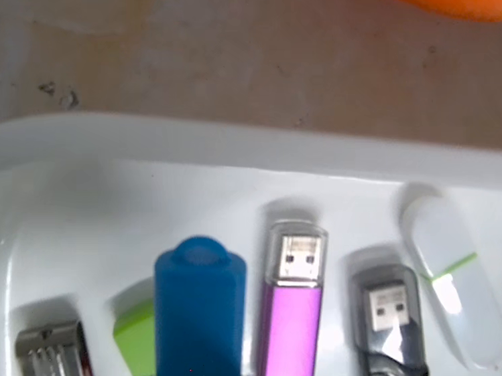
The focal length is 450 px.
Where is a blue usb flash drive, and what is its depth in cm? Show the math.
Pixel: (188, 314)
Opposite edges: (156, 365), (240, 365)
Span in the image = 240 - 156 = 84 px
Real span ≈ 1.5 cm
Depth = focal length * real span / span in the image = 450 * 1.5 / 84 = 8.0 cm
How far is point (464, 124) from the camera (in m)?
0.137
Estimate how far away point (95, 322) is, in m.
0.133
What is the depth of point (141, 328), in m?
0.127
